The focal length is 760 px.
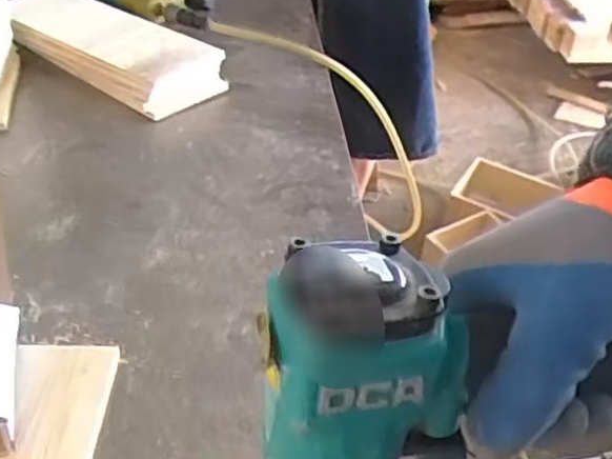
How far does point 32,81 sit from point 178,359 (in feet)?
1.890

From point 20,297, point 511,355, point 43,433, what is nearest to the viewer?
point 511,355

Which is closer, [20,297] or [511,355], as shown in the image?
[511,355]

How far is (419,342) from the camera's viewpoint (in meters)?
0.259

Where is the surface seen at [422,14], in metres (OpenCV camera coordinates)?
(0.235, -0.436, 1.529)

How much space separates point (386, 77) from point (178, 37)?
62.5 centimetres

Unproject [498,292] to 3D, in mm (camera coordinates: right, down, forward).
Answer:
(77, 25, 302)

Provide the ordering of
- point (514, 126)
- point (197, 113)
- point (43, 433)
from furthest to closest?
point (514, 126) > point (197, 113) > point (43, 433)

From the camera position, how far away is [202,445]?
22.14 inches

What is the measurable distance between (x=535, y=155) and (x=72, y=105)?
5.630 feet

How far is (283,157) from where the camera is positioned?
86.6cm

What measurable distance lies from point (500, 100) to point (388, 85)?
1204 millimetres

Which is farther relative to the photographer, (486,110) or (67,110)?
(486,110)

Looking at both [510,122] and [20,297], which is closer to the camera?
[20,297]

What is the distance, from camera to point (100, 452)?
1.779ft

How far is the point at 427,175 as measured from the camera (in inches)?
89.39

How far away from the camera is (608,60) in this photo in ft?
8.525

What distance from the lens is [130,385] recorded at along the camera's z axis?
1.940ft

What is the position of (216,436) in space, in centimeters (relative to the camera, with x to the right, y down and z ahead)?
(-6.8, 15.5, 56.8)

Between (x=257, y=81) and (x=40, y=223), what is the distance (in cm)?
37.5

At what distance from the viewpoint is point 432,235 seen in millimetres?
1797

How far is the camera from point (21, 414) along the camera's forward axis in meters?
0.555

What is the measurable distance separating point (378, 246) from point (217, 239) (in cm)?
45.7
